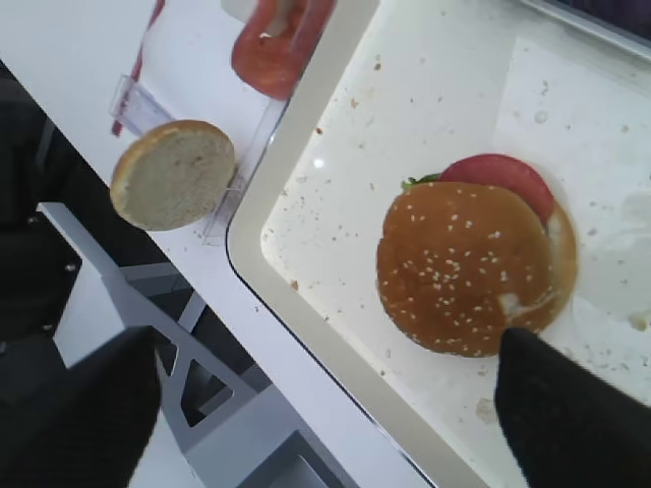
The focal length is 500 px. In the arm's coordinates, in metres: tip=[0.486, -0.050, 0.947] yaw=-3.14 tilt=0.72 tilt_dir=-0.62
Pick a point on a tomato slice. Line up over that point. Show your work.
Tomato slice: at (504, 172)
Spot straight below the gripper: (484, 308)
Error right in the picture ≈ 0.004 m
Error up in the picture ≈ 0.062 m
Picture right, in the arm's axes = (cos(yaw), sin(yaw)) = (cos(-3.14), sin(-3.14)) = (-1.000, -0.002)
Picture up, in the arm's axes = (-sin(yaw), cos(yaw)) = (0.002, -1.000)
Move = error right · picture right + error up · picture up = 0.004 · (-1.000, -0.002) + 0.062 · (0.002, -1.000) = (-0.004, -0.062) m
New position = tip + move = (0.486, -0.050) + (-0.004, -0.062) = (0.482, -0.112) m
Length of the move = √((-0.004)² + (-0.062)²) = 0.062 m
Lined up before the move (within 0.02 m)? 0.062 ≥ 0.02, so no
